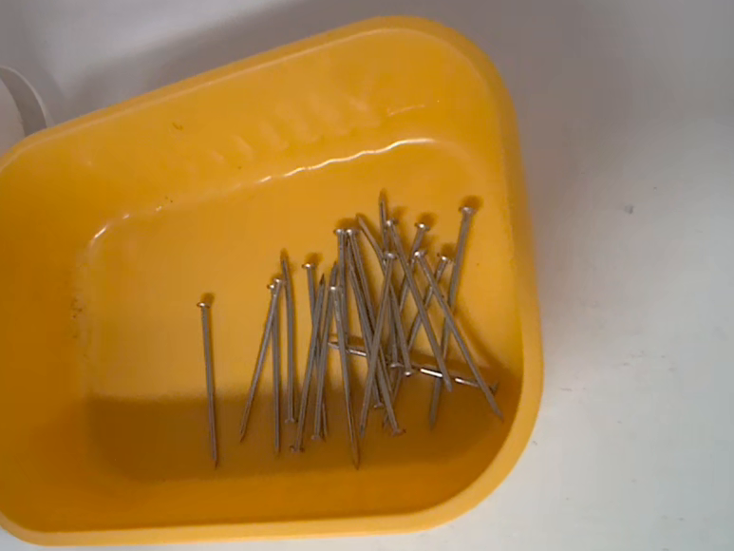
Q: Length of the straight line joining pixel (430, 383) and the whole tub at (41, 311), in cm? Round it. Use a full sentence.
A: The estimated distance from the whole tub at (41, 311) to pixel (430, 383) is 19 cm.
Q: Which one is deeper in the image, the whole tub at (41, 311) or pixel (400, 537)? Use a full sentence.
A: Of the two, pixel (400, 537) and the whole tub at (41, 311), the farther is the whole tub at (41, 311).
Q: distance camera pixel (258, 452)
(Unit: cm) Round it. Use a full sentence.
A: The camera sees pixel (258, 452) at a depth of 29 cm.
